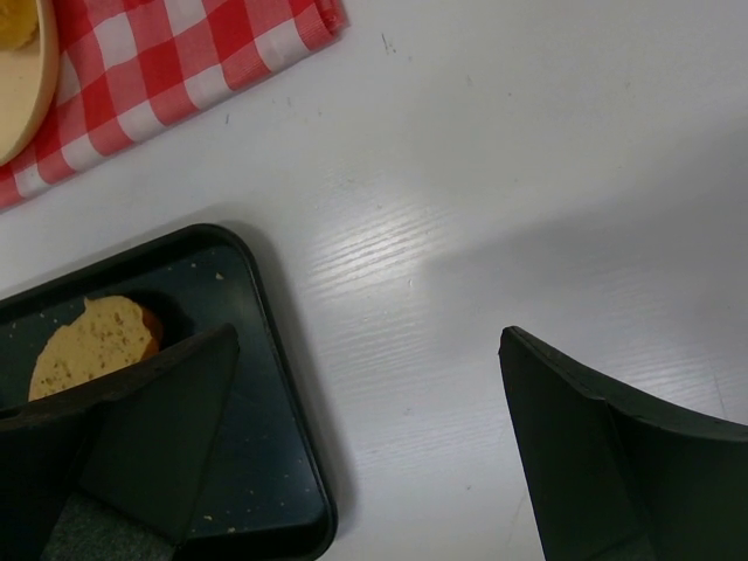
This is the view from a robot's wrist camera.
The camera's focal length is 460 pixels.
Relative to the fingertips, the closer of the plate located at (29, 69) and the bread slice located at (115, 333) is the bread slice.
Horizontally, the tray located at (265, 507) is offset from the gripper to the left.
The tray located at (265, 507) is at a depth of thirty-four centimetres.
